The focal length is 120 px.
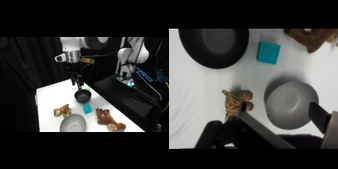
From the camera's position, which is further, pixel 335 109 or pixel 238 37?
pixel 335 109

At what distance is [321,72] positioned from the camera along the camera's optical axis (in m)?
0.409

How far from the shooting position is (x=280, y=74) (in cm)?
40.2

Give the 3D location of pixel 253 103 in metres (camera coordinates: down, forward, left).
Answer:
(0.071, 0.425, 0.000)

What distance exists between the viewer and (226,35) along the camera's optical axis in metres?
0.359

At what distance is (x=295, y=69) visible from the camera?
0.400 m

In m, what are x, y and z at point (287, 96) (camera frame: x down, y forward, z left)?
(0.046, 0.421, -0.126)

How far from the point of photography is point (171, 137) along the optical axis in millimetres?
443

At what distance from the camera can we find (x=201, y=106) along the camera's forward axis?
416 mm

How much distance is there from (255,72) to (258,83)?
0.137ft

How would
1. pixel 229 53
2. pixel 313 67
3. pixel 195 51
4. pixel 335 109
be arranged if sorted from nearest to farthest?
pixel 195 51 < pixel 229 53 < pixel 313 67 < pixel 335 109

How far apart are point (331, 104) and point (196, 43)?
0.523 metres

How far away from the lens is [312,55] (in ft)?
1.283

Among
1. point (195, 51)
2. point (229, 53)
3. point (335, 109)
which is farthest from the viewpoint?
point (335, 109)

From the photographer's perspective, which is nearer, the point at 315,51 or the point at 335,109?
the point at 315,51

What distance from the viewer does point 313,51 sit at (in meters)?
0.365

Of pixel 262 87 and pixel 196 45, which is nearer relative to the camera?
pixel 196 45

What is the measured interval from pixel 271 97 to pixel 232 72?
0.163 m

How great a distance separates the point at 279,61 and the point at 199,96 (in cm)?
30.3

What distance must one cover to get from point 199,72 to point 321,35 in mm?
389

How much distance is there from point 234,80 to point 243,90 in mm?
45

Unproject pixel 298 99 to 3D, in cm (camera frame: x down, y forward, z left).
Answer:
(5.7, 42.5, -16.7)

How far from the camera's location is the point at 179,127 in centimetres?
43.3
